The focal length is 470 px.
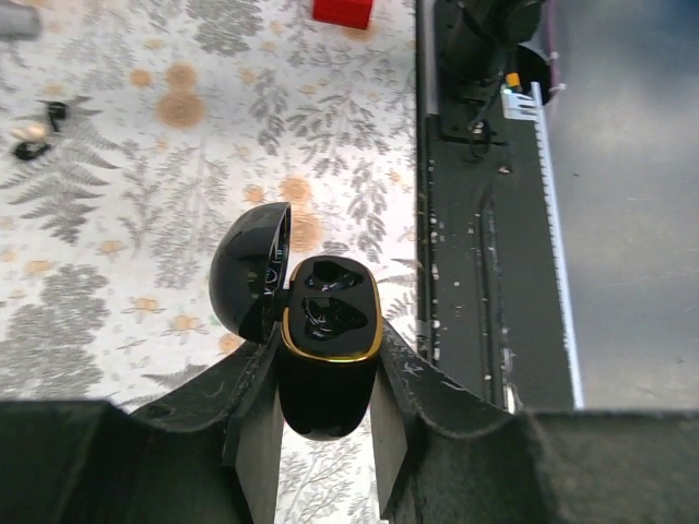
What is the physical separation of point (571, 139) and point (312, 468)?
0.42m

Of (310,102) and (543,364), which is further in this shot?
(310,102)

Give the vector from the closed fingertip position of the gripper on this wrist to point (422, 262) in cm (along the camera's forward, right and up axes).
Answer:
(28.4, 7.3, 2.0)

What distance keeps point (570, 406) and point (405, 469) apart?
0.39 meters

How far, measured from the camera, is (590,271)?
45.1 cm

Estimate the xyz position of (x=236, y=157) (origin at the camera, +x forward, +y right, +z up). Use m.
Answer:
(0.443, -0.108, 0.099)

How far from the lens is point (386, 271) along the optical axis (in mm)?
423

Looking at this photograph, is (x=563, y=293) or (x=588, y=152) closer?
(x=563, y=293)

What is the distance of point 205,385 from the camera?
0.09 meters

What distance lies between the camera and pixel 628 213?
1.586 feet

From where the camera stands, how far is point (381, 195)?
1.480 ft

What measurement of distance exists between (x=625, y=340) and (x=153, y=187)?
450 mm

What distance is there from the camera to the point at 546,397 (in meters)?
0.40

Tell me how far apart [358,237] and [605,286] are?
238 millimetres

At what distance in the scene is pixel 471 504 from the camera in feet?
0.16

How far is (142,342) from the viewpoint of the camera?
1.209ft

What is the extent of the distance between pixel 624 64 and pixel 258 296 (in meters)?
0.62

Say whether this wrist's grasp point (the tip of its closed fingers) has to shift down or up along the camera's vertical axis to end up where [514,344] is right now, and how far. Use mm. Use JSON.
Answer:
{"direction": "down", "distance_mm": 52}

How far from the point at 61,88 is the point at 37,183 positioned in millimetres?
106

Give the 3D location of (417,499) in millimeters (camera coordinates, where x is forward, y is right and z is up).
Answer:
(62, 9, -31)

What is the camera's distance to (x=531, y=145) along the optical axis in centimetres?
49.6

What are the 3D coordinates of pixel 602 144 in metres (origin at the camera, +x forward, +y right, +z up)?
(0.512, 0.272, 0.126)

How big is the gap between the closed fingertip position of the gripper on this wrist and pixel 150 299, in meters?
0.28

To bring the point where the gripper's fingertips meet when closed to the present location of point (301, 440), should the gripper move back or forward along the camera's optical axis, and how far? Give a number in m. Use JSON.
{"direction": "forward", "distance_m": 0.212}

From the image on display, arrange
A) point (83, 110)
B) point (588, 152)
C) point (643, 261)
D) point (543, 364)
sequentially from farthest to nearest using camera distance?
1. point (588, 152)
2. point (643, 261)
3. point (83, 110)
4. point (543, 364)

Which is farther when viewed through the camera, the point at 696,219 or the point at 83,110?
the point at 696,219

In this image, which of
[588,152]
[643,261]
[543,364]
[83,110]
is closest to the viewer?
[543,364]
